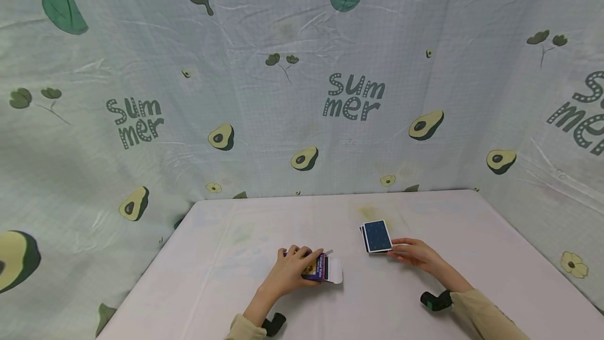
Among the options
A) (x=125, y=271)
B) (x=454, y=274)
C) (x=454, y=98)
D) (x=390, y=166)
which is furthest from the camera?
(x=390, y=166)

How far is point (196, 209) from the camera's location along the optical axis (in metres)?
0.781

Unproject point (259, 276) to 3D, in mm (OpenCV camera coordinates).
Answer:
(-111, 290, 558)

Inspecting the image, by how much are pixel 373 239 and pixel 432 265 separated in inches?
5.96

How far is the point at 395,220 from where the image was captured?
0.672 meters

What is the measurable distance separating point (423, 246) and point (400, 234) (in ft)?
0.412

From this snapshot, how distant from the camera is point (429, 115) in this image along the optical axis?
0.631 m

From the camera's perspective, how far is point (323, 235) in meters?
0.652

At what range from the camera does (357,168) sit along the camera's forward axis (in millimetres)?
739

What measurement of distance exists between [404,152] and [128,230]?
781mm

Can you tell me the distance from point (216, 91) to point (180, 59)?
0.112 metres

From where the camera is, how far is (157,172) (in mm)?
636

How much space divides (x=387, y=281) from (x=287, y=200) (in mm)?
421

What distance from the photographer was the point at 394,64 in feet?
1.802

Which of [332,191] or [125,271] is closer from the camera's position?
[125,271]

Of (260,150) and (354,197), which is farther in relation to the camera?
(354,197)

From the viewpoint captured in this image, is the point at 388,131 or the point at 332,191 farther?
the point at 332,191

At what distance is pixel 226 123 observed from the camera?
0.660m

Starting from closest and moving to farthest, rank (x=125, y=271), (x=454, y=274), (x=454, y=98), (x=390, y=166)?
(x=454, y=274) < (x=125, y=271) < (x=454, y=98) < (x=390, y=166)

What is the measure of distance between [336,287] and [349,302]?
0.043 meters

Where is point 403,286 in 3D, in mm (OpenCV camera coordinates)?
(216, 280, 494)

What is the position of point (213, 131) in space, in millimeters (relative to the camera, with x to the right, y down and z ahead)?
(-272, -131, 678)

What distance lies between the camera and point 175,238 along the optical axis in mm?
676
